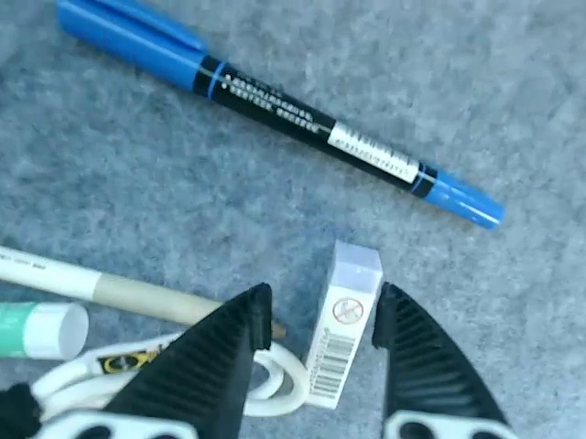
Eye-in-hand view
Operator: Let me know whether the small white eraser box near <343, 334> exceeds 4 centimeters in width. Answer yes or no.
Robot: no
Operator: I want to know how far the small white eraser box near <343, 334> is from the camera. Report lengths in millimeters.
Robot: approx. 138 millimeters
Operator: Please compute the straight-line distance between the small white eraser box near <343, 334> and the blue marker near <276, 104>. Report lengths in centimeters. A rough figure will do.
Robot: approx. 8 centimeters
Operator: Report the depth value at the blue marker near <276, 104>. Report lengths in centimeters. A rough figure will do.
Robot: approx. 12 centimeters
